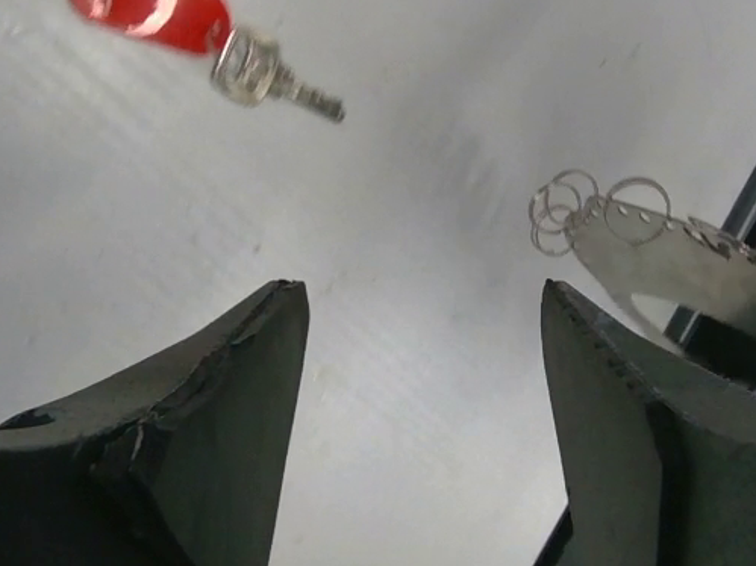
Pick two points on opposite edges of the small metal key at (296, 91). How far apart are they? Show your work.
Physical span ≈ 5.1 cm
Opposite edges: (220, 54), (343, 115)
Span in pixels = √((343 - 220)² + (115 - 54)²) = 137 px
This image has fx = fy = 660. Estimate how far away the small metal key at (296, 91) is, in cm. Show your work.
Distance from the camera = focal length × physical span / span in pixels = 660 × 5.1 / 137 = 24.6 cm
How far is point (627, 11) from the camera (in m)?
0.35
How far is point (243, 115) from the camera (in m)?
0.23
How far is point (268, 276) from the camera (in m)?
0.24
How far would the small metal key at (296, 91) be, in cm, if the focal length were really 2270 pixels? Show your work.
Distance from the camera = focal length × physical span / span in pixels = 2270 × 5.1 / 137 = 84.5 cm
